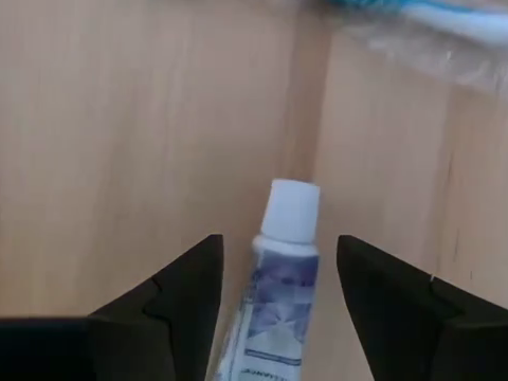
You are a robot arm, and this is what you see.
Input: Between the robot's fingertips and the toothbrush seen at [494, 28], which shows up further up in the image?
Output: The toothbrush seen at [494, 28]
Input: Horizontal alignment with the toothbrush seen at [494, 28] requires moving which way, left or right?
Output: right
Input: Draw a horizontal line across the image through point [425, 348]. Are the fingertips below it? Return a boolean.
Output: False
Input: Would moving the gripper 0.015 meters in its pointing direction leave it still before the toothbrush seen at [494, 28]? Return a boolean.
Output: True
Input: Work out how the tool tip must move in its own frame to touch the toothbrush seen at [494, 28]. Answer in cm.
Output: right by 7.3, up by 6.9, forward by 3.1
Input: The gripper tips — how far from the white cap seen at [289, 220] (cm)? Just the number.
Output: 1.1
